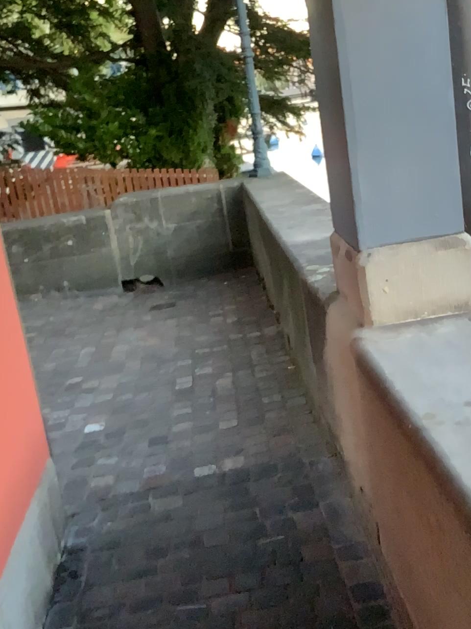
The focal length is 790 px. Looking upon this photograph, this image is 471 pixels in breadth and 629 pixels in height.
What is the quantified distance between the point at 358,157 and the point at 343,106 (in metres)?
0.15

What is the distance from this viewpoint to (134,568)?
2.50 metres

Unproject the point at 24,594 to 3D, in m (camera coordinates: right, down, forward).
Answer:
(-0.58, 0.77, 2.23)

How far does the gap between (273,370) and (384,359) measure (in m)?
2.22

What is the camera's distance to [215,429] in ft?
11.3

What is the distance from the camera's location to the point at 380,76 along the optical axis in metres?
2.05

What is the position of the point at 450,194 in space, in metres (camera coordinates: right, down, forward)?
(0.59, -0.33, 2.14)

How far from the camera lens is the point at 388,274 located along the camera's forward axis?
7.16 ft

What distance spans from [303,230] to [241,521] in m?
1.68

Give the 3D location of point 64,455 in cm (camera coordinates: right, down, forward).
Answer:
(-70, 58, 332)

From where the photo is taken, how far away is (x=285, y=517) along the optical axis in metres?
2.64

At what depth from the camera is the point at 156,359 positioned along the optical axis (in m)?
4.59

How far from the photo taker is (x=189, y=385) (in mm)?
4071

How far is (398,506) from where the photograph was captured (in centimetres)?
183

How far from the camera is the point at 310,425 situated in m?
3.30
